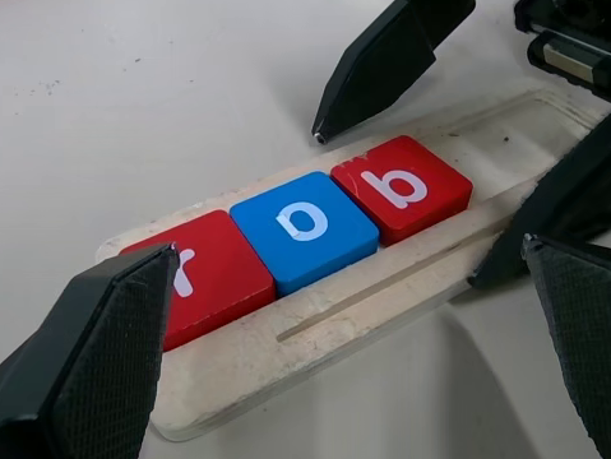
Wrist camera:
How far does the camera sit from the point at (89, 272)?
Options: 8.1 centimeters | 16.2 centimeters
8.1 centimeters
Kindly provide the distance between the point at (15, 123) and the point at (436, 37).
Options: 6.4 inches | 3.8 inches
6.4 inches
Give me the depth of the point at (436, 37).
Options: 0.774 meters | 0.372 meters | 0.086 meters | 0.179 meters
0.179 meters
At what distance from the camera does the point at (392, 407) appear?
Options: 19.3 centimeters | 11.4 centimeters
11.4 centimeters
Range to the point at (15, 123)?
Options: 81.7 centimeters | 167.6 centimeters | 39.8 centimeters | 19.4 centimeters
19.4 centimeters
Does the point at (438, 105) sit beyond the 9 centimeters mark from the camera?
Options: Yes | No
Yes
